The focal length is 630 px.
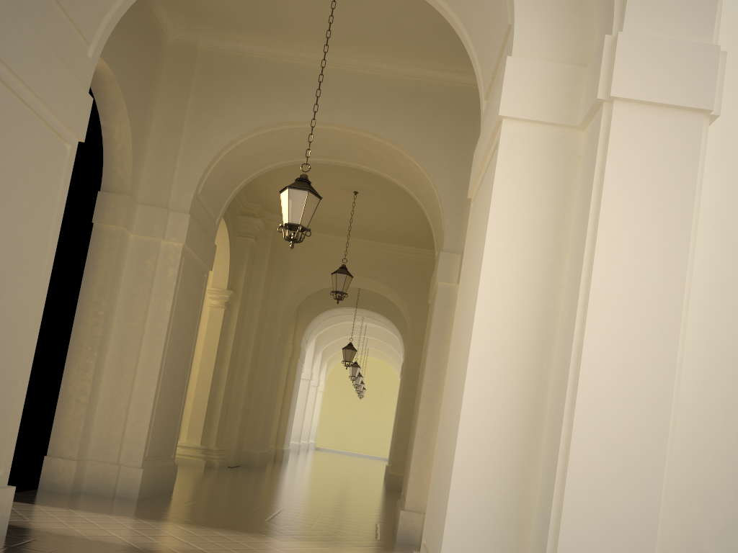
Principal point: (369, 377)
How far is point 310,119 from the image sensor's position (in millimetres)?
8973

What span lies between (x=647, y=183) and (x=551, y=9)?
152cm

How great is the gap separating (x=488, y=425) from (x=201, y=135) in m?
6.94

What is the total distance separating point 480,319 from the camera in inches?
162

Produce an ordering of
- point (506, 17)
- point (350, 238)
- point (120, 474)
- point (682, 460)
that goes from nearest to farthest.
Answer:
point (506, 17) → point (682, 460) → point (120, 474) → point (350, 238)

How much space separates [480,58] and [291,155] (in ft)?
16.8

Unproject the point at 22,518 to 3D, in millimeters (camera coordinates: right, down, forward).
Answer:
(-3409, 1396, 6213)

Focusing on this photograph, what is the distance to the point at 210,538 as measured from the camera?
6.67m

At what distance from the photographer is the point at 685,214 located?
376cm

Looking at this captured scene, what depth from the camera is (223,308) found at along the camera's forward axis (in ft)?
49.9

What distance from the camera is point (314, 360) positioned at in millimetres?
30891

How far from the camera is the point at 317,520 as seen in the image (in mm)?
9220

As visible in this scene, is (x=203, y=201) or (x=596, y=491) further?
(x=203, y=201)

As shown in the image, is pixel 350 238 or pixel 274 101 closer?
pixel 274 101

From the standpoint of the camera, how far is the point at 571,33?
4.30 metres

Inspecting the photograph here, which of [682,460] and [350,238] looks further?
[350,238]

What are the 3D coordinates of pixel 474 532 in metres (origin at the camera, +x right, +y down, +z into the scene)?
(0.67, 0.98, 3.99)

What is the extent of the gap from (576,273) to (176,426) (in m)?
7.39

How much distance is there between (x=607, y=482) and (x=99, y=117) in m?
7.76

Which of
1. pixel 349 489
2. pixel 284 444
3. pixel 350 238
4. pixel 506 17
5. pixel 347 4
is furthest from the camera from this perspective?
pixel 284 444

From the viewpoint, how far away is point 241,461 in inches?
666

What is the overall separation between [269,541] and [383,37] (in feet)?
21.8

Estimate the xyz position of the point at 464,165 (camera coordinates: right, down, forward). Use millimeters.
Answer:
(1343, -2971, 8873)
